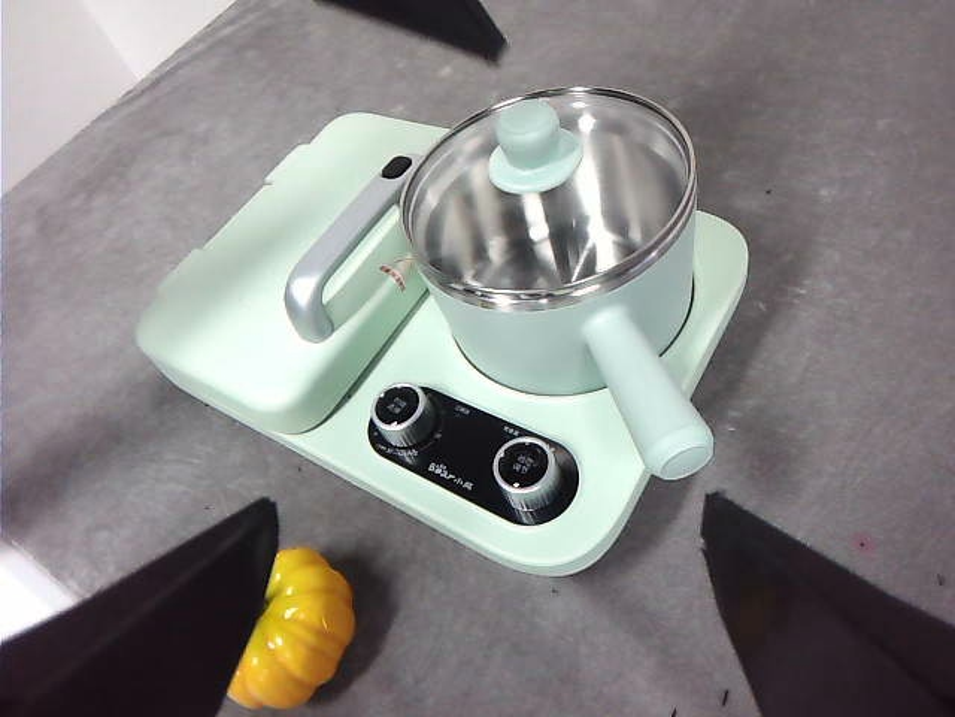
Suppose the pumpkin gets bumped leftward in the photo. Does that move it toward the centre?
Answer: No
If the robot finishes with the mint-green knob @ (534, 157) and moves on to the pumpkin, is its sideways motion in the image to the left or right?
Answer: Left
